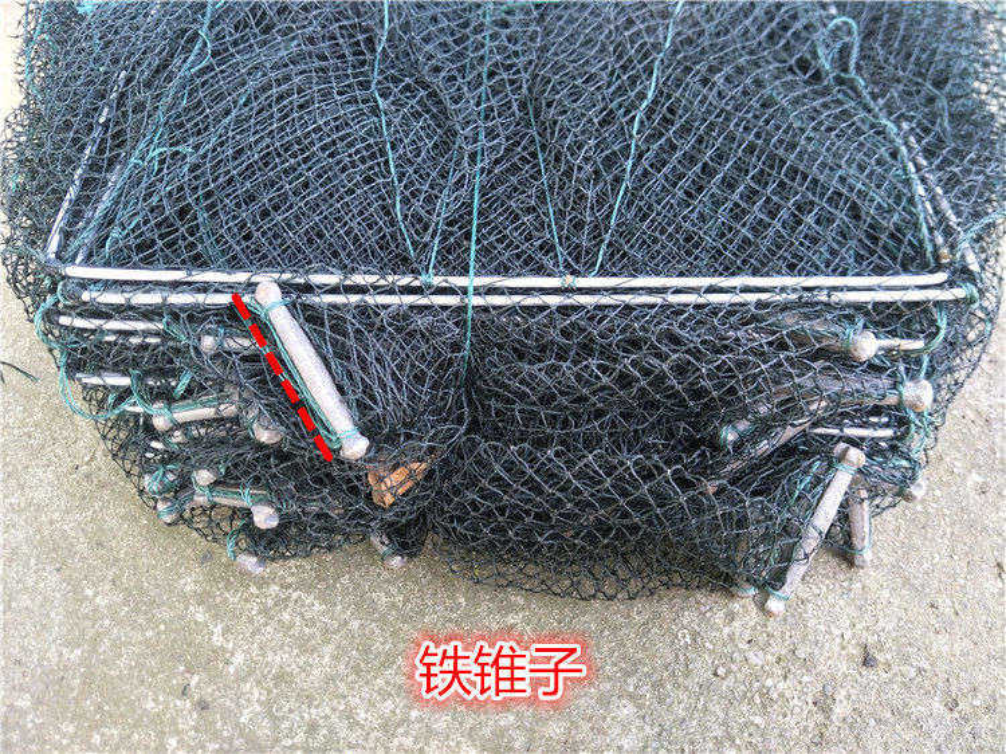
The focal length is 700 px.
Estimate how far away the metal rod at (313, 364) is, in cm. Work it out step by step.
Opposite edges: (259, 283), (360, 459)
Actual size ≈ 8.9 cm
Apparent size = √((360 − 259)² + (459 − 283)²) = 203 px
Distance from the camera = focal length × actual size / apparent size = 700 × 8.9 / 203 = 30.7 cm
